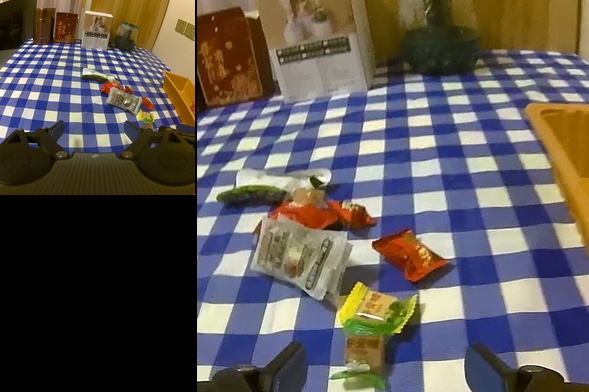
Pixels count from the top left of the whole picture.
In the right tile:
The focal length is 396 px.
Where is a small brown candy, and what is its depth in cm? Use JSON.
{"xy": [364, 355], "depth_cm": 21.6}
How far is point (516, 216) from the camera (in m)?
0.304
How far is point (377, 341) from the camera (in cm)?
22.2
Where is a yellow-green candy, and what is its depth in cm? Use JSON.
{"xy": [376, 308], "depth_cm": 24.0}
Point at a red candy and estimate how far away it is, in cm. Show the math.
Position in the image: (409, 255)
Opposite edges: (397, 267), (421, 241)
Apparent span = √((421 - 397)² + (267 - 241)²) = 35 px
Physical span ≈ 2.5 cm
Depth = focal length · physical span / apparent span = 396 · 2.5 / 35 = 28.3 cm
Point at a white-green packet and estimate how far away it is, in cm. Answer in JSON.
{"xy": [271, 187], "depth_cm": 34.9}
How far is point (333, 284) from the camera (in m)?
0.251
